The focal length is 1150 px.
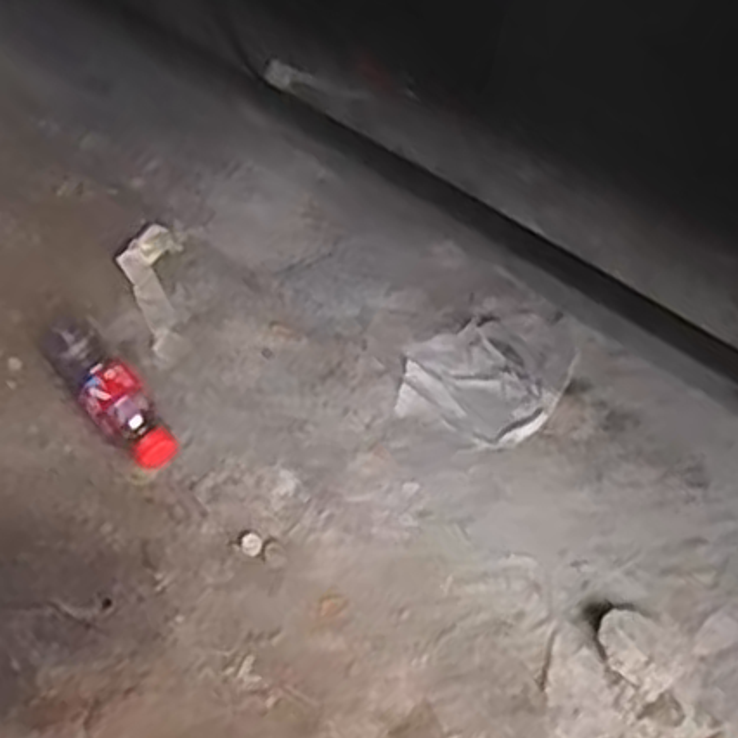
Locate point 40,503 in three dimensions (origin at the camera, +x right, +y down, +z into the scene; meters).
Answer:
(-0.253, 0.104, 0.862)

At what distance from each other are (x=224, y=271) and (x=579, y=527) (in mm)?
367

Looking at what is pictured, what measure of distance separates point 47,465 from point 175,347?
0.147 metres

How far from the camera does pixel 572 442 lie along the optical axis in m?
0.894

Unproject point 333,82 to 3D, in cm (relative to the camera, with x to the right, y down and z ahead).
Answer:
(-3.1, -24.3, 97.4)

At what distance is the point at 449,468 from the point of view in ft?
2.892

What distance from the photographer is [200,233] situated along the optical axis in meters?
1.000

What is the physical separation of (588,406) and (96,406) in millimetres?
382

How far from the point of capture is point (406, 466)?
0.884 metres

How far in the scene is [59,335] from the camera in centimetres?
91.9

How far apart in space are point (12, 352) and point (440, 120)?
1.337ft

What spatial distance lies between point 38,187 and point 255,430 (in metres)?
0.325

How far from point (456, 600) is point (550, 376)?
0.198 m

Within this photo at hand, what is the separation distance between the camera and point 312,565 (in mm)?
840

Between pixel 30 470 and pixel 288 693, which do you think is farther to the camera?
pixel 30 470

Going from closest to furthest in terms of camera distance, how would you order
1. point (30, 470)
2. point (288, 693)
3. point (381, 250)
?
point (288, 693), point (30, 470), point (381, 250)

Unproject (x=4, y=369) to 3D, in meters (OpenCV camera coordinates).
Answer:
(-0.308, 0.001, 0.943)

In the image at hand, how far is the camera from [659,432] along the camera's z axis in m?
0.895

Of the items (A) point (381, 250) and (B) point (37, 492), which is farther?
(A) point (381, 250)

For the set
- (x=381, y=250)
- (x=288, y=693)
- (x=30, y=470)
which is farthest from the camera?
(x=381, y=250)

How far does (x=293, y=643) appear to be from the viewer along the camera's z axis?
809 millimetres

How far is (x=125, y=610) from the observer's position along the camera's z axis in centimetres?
81.9

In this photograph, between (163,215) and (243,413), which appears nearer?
(243,413)
